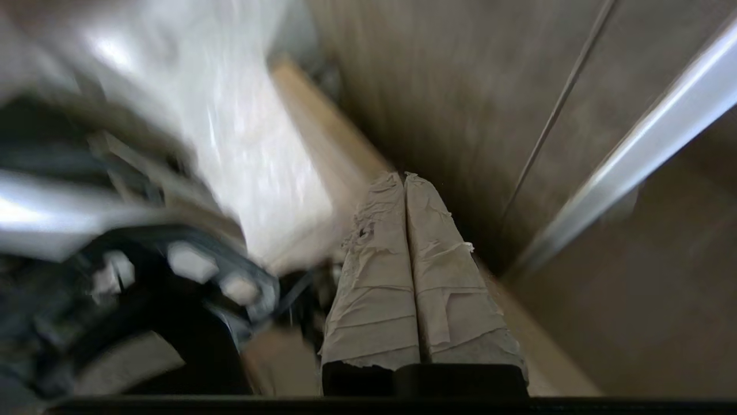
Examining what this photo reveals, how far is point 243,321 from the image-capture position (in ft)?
0.90

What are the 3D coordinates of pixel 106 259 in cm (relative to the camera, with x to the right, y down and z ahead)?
(-14.7, 2.9, 20.6)

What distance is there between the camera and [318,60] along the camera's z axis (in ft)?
2.52

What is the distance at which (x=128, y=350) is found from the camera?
0.20m

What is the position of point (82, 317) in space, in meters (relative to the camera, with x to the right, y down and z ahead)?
(-0.165, 0.063, 0.211)

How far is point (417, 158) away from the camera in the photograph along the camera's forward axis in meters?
0.74

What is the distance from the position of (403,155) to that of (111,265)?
25.21 inches

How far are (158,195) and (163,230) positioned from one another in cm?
43.9

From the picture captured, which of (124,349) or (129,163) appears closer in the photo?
(124,349)

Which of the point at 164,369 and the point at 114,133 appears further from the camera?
the point at 114,133

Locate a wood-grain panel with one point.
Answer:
[449,93]

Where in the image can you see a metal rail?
[633,155]

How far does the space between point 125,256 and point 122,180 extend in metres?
0.44

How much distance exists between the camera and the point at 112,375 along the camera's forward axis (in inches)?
7.60

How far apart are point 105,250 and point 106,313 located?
0.126ft

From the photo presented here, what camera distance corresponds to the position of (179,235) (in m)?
0.22

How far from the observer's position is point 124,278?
8.56 inches

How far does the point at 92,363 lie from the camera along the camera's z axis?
20.1 centimetres
